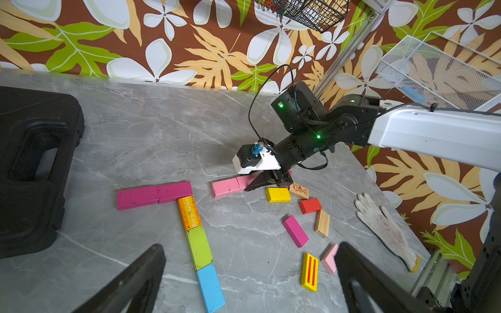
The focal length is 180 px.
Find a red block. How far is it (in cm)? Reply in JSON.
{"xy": [310, 205], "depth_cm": 45.6}
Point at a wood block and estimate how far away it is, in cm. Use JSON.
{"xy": [310, 261], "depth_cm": 36.8}
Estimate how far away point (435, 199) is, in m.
0.59
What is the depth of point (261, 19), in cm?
52.0
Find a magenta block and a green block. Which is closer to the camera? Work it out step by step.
Magenta block: at (291, 224), depth ~ 40.0 cm
Green block: at (195, 234), depth ~ 30.8 cm
Depths: 30.8 < 40.0
Closer: green block
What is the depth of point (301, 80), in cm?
80.2
